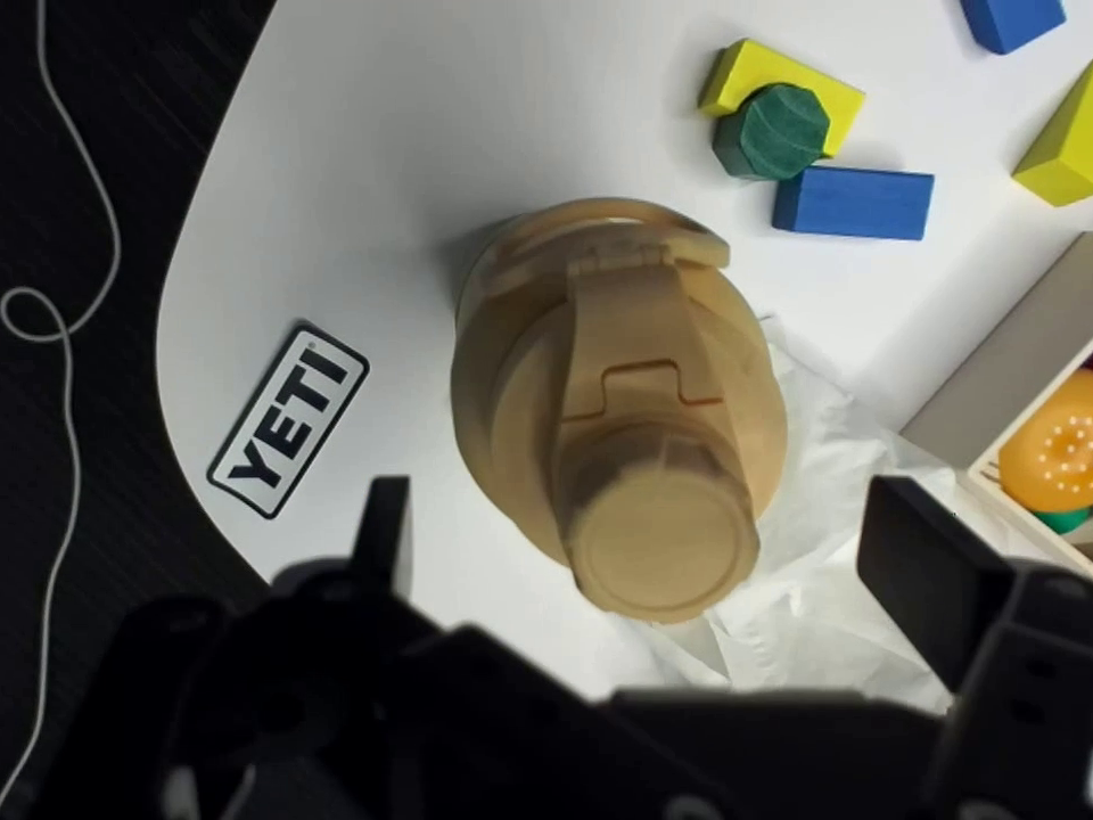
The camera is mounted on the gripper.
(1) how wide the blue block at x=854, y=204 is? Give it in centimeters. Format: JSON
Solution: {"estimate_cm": 3.0}
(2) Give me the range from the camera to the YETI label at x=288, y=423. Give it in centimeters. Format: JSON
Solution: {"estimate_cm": 43.3}
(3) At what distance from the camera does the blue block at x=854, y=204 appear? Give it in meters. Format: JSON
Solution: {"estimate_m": 0.376}
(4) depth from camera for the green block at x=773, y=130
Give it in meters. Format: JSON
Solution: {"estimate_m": 0.359}
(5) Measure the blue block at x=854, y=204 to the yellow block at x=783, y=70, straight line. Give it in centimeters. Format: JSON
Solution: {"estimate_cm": 6.7}
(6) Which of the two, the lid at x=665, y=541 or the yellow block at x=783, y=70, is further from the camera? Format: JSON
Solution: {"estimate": "yellow block"}
